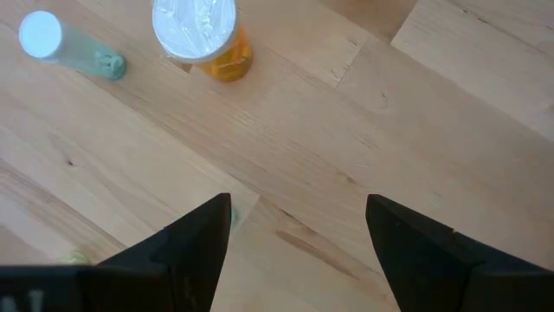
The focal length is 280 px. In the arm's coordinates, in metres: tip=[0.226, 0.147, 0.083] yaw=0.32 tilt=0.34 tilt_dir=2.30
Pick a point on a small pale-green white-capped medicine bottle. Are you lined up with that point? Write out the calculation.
Small pale-green white-capped medicine bottle: pixel (54, 42)
Spot straight below the gripper: (309, 175)
Error right in the image ≈ -0.141 m
Error up in the image ≈ 0.080 m
Image right, in the arm's axes = (cos(yaw), sin(yaw)) = (cos(0.32), sin(0.32)) = (0.949, 0.315)
Image up, in the arm's axes = (-sin(yaw), cos(yaw)) = (-0.315, 0.949)
Move = error right × image right + error up × image up = -0.141 × (0.949, 0.315) + 0.080 × (-0.315, 0.949) = (-0.159, 0.032) m
Target = tip + move = (0.226, 0.147) + (-0.159, 0.032) = (0.067, 0.179) m
Length of the move = √((-0.159)² + 0.032²) = 0.162 m
Lined up (within 0.02 m)? 0.162 ≥ 0.02, so no
